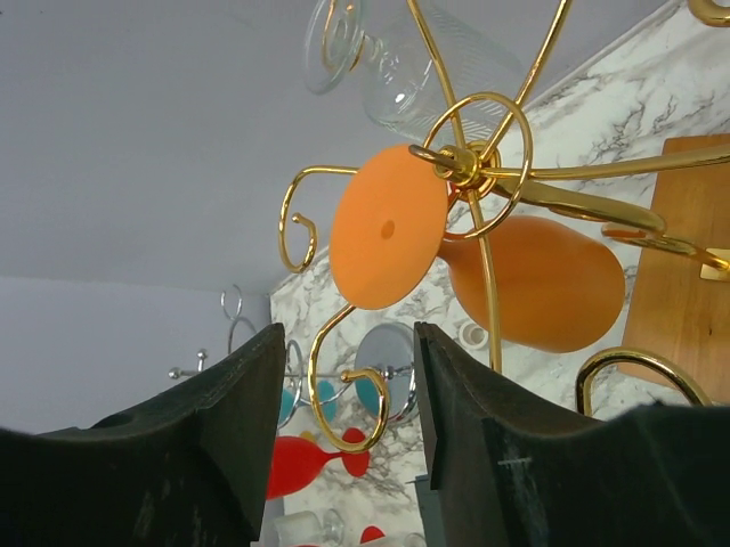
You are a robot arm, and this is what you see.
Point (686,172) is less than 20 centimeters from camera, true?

no

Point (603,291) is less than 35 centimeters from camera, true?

yes

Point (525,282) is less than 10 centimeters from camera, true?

no

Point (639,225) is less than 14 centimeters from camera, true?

no

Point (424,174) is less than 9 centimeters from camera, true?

no

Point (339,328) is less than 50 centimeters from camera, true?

no

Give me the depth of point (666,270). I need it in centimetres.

38 centimeters

